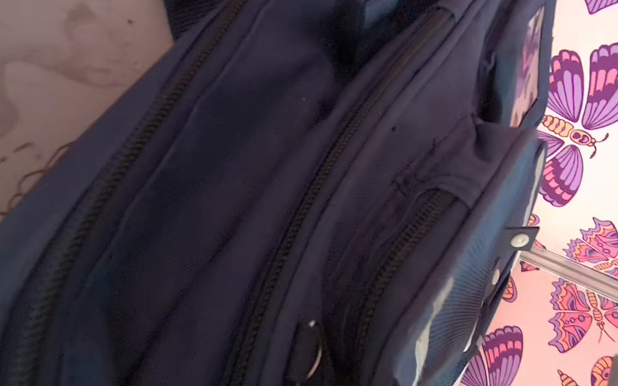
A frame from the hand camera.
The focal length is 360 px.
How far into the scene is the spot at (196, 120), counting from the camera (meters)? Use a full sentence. In camera coordinates, the spot at (196, 120) has a depth of 0.097 m.
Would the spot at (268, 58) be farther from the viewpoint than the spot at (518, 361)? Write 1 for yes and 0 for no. 0
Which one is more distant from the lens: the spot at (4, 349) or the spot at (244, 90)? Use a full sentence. Comparing the spot at (244, 90) and the spot at (4, 349), the more distant object is the spot at (244, 90).
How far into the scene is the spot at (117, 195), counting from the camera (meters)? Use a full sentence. The camera is separated from the spot at (117, 195) by 0.089 m.
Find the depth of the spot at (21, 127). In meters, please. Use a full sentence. The estimated depth of the spot at (21, 127) from the camera is 0.123 m.
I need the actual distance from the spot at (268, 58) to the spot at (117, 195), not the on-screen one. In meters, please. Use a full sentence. The distance separating the spot at (268, 58) and the spot at (117, 195) is roughly 0.051 m.
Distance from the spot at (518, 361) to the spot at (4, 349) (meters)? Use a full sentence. The 3D distance between the spot at (4, 349) and the spot at (518, 361) comes to 0.880 m.
